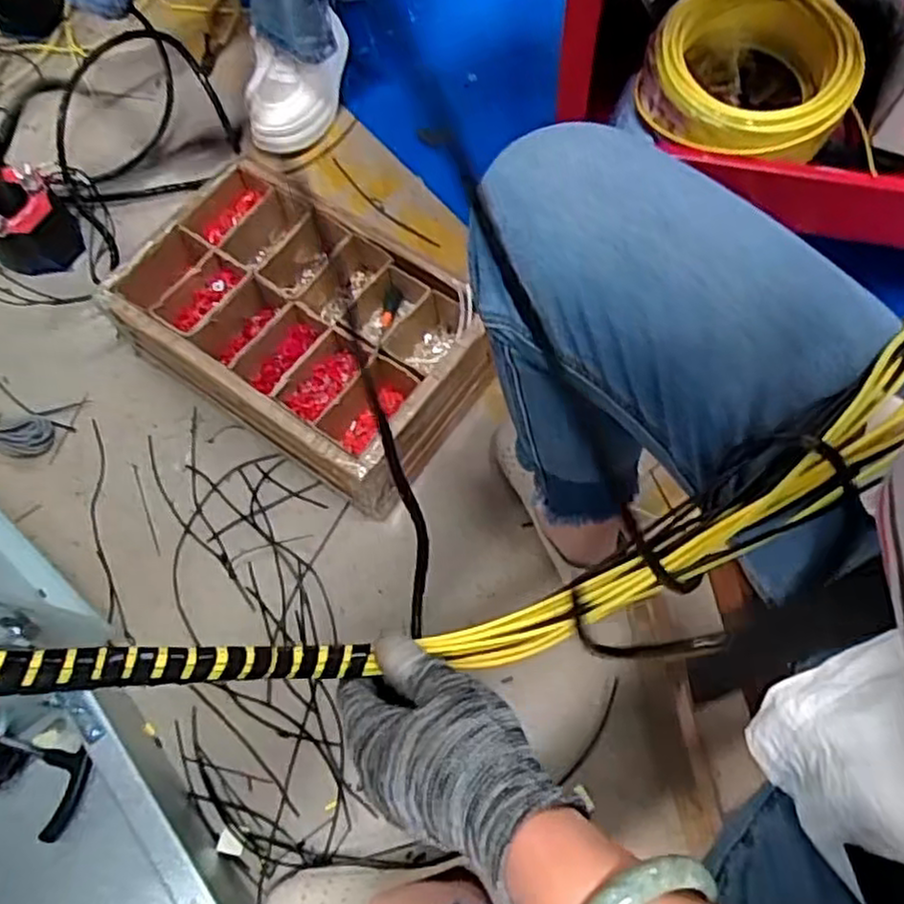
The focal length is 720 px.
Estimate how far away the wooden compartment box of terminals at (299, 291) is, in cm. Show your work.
Endpoints: (162, 226), (451, 435)
Real size ≈ 40.8 cm
Size in pixels = √((451 − 162)² + (435 − 226)²) = 357 px
Depth = focal length × real size ÷ size in pixels = 720 × 40.8 ÷ 357 = 82.3 cm
